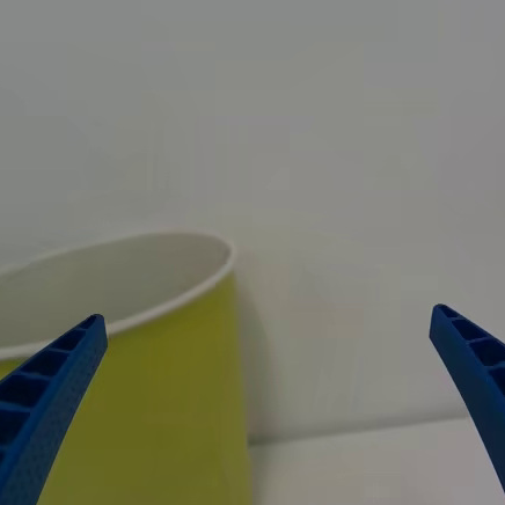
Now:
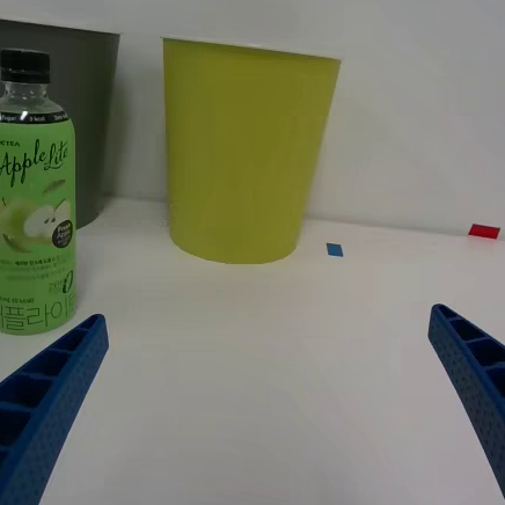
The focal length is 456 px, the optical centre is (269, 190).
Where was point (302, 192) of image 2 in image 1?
[226, 489]
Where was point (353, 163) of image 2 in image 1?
[321, 353]
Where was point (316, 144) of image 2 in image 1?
[224, 410]
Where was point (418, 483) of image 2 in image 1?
out of view
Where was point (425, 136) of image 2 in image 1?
[413, 290]
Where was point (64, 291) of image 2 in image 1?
out of view
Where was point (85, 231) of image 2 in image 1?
out of view
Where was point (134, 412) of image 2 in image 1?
out of view
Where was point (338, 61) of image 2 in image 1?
[210, 290]
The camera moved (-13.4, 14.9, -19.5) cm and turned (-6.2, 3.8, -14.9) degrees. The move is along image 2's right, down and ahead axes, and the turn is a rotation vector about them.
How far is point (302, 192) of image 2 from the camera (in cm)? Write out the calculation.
Match in image 1: (226, 489)
Lens distortion: small
Corrected for the turn = (226, 489) rotated by (6.2, -3.8, 14.9) degrees = (133, 403)
Disparity in y = 403 - 192 = 211 px
Pixels from centre = 403 - 190 = 213 px
Depth = (focal length * move down - pixels from centre * move ahead) / disparity = (456 * 14.9 - 213 * (-19.5)) / 211 = (6794.4 - (-4153.5)) / 211 = 10947.9 / 211 = 51.9 cm
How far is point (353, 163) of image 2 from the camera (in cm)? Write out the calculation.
Match in image 1: (321, 353)
Lens distortion: small
Corrected for the turn = (321, 353) rotated by (6.2, -3.8, 14.9) degrees = (254, 303)
Disparity in y = 303 - 163 = 140 px
Pixels from centre = 303 - 190 = 113 px
Depth = (focal length * move down - pixels from centre * move ahead) / disparity = (456 * 14.9 - 113 * (-19.5)) / 140 = (6794.4 - (-2203.5)) / 140 = 8997.9 / 140 = 64.3 cm
